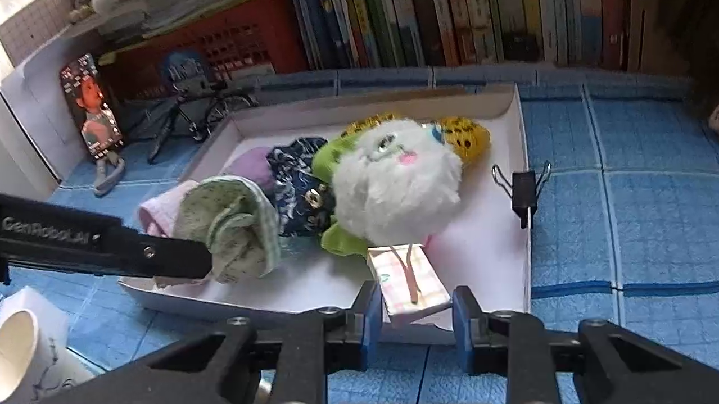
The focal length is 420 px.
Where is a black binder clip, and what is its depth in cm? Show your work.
Pixel: (525, 187)
Edges: (521, 172), (523, 228)
Size in pixels = √((523 - 521)² + (228 - 172)²) = 56 px
Real size ≈ 3.6 cm
Depth = focal length · real size / size in pixels = 420 · 3.6 / 56 = 27.0 cm
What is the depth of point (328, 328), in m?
0.10
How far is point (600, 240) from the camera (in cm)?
25.4
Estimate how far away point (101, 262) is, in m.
0.11
